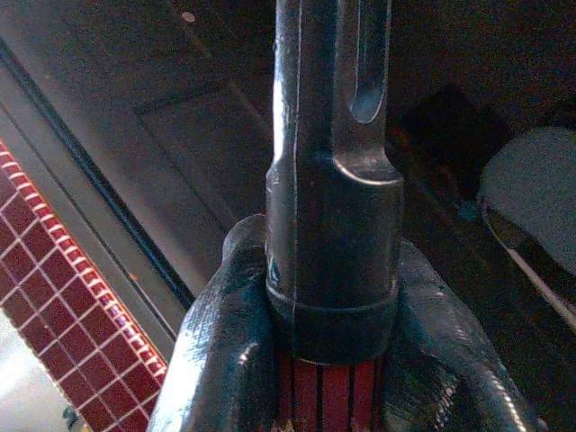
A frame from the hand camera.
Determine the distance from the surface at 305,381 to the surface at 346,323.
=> Roughly 1.4 cm in a straight line.
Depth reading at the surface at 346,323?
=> Looks like 5.9 cm.
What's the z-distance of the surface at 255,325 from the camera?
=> Roughly 6.0 cm from the viewpoint.
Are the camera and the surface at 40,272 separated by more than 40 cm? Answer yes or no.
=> Yes
